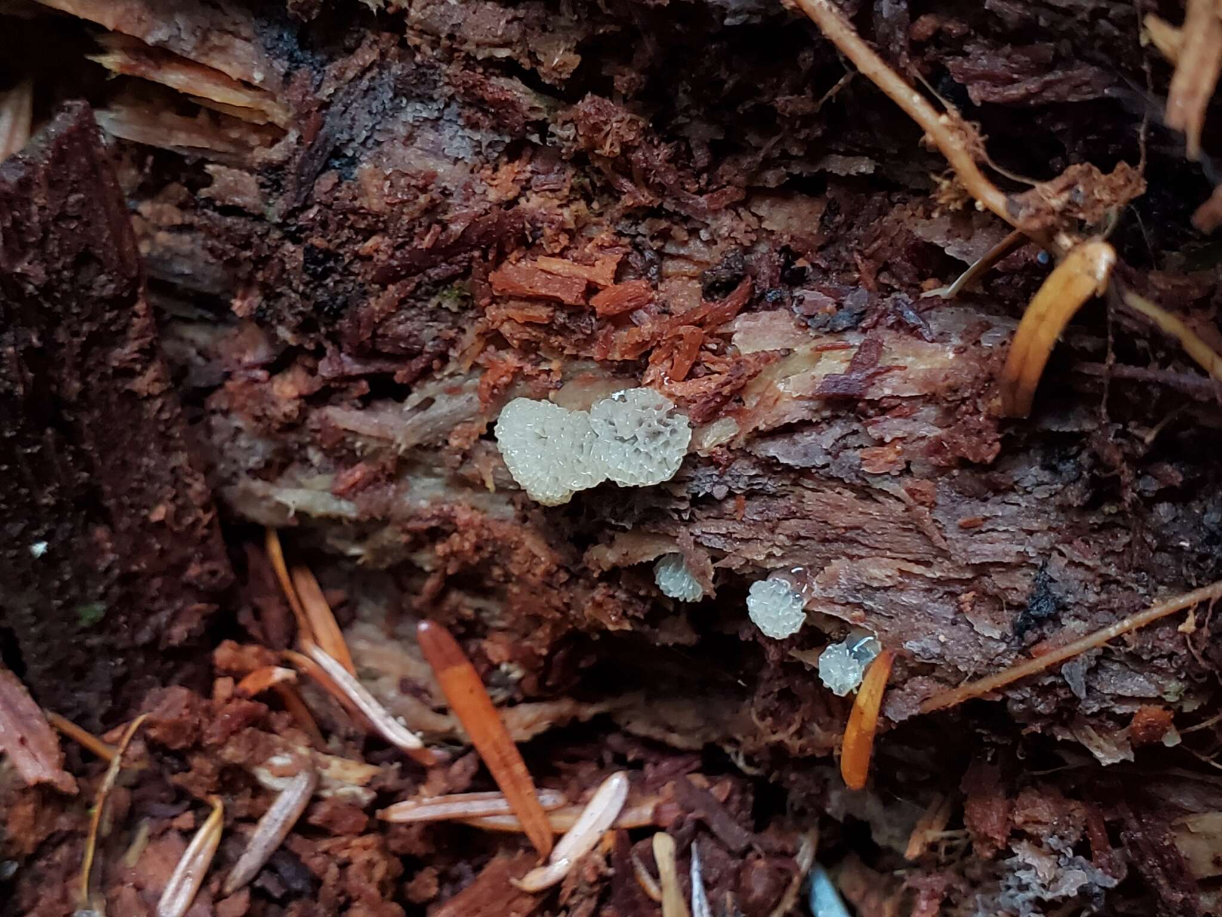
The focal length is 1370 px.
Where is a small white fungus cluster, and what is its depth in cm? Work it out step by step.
Location: (591, 443)
Edges: (502, 452), (691, 433)
Span in the image = sqrt((691 - 502)^2 + (452 - 433)^2) = 190 px
True span ≈ 1.1 cm
Depth = focal length * true span / span in the image = 1370 * 1.1 / 190 = 7.9 cm
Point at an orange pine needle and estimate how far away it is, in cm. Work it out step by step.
Location: (484, 729)
Edges: (425, 621), (550, 851)
Span in the image = sqrt((550 - 425)^2 + (851 - 621)^2) = 262 px
True span ≈ 1.7 cm
Depth = focal length * true span / span in the image = 1370 * 1.7 / 262 = 8.9 cm
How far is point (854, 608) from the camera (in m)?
0.078
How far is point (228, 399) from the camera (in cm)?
9.3
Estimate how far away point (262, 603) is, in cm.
9.7
